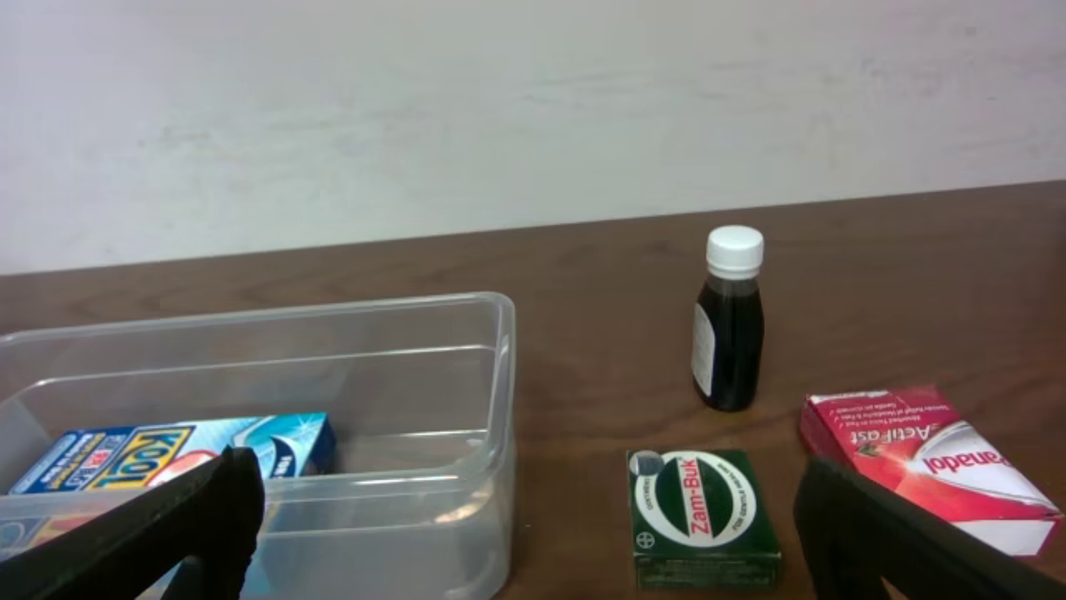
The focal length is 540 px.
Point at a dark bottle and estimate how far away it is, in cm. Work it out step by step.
Pixel: (730, 325)
Endpoints: (693, 317), (763, 320)
Span in pixels = sqrt((763 - 693)**2 + (320 - 317)**2) = 70 px
Real span ~ 3.9 cm
Distance from the camera = focal length * real span / span in pixels = 540 * 3.9 / 70 = 30.1 cm
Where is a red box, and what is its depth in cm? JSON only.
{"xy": [925, 459], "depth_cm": 25.2}
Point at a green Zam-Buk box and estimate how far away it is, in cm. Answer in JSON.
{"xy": [703, 514], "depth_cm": 25.0}
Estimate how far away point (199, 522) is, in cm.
7.8
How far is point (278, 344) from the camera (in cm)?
31.3
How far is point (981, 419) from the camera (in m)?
0.312
